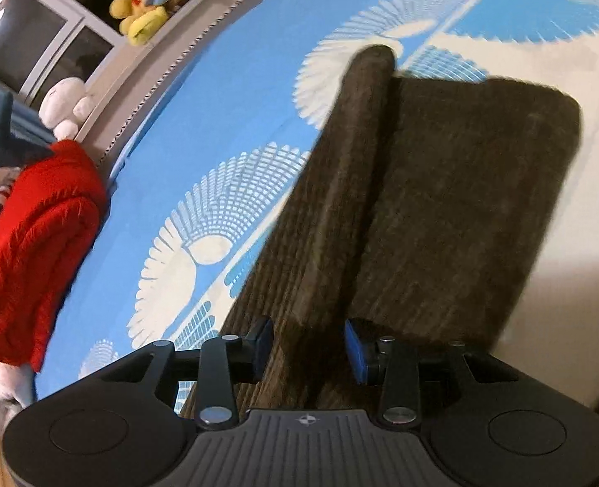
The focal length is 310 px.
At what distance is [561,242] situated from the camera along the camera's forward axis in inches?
4.50

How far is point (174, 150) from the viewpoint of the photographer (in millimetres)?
459

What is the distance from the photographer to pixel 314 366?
14.3 centimetres

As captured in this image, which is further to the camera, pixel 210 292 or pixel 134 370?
pixel 210 292

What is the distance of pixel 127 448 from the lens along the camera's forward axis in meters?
0.042

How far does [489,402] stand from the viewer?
0.053 meters

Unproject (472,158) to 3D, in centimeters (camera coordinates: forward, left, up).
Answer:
(15.0, -9.5, 4.8)

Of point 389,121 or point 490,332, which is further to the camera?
point 389,121

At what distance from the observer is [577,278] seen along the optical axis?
103 mm

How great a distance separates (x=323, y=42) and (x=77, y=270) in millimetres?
691

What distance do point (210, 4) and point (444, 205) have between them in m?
1.118

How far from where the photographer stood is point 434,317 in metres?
0.129

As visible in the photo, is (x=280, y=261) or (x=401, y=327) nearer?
(x=401, y=327)

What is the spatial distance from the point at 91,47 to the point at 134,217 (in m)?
1.671

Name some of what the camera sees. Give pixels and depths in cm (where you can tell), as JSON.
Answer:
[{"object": "red quilted garment", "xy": [40, 238], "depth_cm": 48.5}, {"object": "yellow plush toy", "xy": [144, 4]}, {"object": "white plush toy", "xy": [67, 100], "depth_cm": 80.2}, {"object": "pants", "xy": [457, 204], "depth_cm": 14.9}]

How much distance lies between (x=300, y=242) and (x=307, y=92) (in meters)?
0.187

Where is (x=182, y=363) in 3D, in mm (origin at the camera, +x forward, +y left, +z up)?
(84, 35, -36)

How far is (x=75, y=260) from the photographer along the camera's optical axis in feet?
1.911
